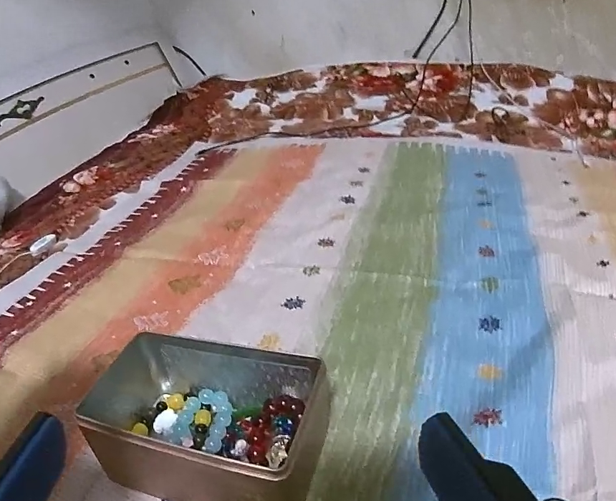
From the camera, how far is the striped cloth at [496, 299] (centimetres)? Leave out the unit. 39.7
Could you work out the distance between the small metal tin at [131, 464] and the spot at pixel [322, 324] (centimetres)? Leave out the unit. 21.6
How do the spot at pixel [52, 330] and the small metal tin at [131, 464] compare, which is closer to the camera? small metal tin at [131, 464]
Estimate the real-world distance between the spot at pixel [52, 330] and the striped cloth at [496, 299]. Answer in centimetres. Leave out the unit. 46.7
